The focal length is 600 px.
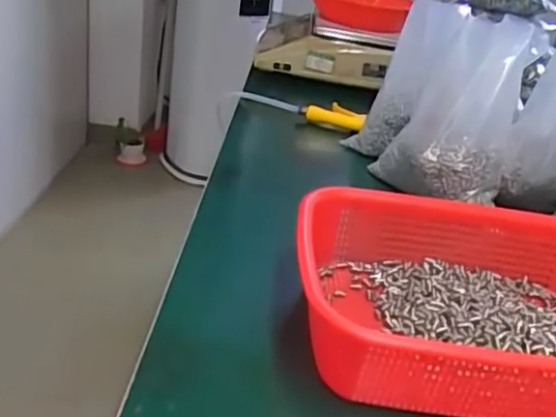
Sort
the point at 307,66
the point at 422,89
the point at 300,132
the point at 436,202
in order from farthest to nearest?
1. the point at 307,66
2. the point at 300,132
3. the point at 422,89
4. the point at 436,202

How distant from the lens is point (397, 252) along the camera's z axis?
1.835ft

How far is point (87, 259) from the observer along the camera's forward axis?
193.5 cm

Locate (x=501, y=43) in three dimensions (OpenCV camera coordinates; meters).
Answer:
(0.234, -0.173, 0.608)

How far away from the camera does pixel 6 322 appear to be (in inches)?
64.69

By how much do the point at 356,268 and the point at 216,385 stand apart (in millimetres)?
183

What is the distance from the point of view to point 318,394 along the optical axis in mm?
420

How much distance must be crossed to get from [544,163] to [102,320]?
4.621 ft

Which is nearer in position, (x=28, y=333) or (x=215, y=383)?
(x=215, y=383)

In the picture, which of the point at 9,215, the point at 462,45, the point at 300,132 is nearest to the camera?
the point at 462,45

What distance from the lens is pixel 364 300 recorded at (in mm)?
505

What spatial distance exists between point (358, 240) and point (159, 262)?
151.1 cm

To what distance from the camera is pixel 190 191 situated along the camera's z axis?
246.4 centimetres

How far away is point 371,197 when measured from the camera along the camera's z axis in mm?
544

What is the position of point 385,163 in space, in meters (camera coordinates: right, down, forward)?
(0.133, -0.055, 0.732)

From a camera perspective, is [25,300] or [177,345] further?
[25,300]

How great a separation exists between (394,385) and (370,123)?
1.563 feet

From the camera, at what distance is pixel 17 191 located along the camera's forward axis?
1.463 meters

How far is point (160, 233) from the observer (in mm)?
2101

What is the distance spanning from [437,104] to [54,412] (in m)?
1.248

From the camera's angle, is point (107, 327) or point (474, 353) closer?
point (474, 353)

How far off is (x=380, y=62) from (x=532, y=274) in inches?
22.99

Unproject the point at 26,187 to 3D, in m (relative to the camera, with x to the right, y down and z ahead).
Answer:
(-0.608, -0.053, 1.465)
